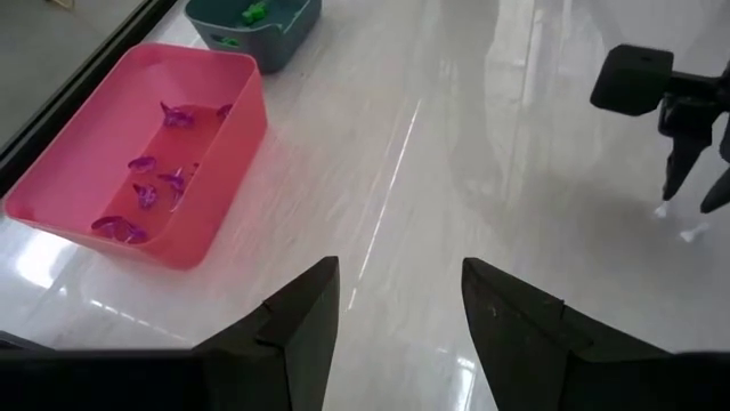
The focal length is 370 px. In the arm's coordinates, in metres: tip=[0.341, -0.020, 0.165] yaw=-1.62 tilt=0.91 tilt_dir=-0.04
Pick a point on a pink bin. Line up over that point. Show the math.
Pink bin: at (137, 171)
Where the gripper would land: (389, 366)
Gap right in the picture ≈ -0.225 m
Gap up in the picture ≈ 0.165 m
Picture right, in the arm's axes = (cos(yaw), sin(yaw)) = (cos(-1.62), sin(-1.62)) = (-0.049, -0.999)
Picture up, in the arm's axes = (-sin(yaw), cos(yaw)) = (0.999, -0.049)
Move = gap right × picture right + gap up × picture up = -0.225 × (-0.049, -0.999) + 0.165 × (0.999, -0.049) = (0.176, 0.217) m
New position = tip + move = (0.341, -0.020) + (0.176, 0.217) = (0.517, 0.197) m
Length of the move = √(0.176² + 0.217²) = 0.279 m
Already lined up (within 0.02 m)? 0.279 ≥ 0.02, so no
